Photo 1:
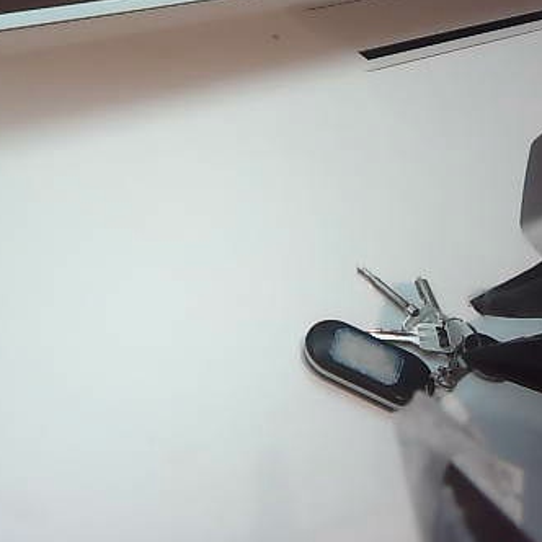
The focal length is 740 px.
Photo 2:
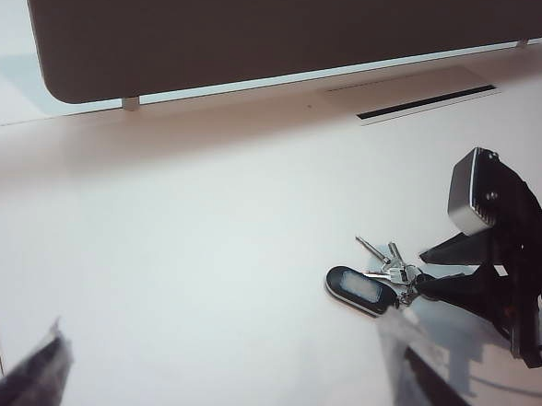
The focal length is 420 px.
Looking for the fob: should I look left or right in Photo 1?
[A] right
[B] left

[A]

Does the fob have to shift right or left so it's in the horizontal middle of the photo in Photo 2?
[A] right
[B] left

[B]

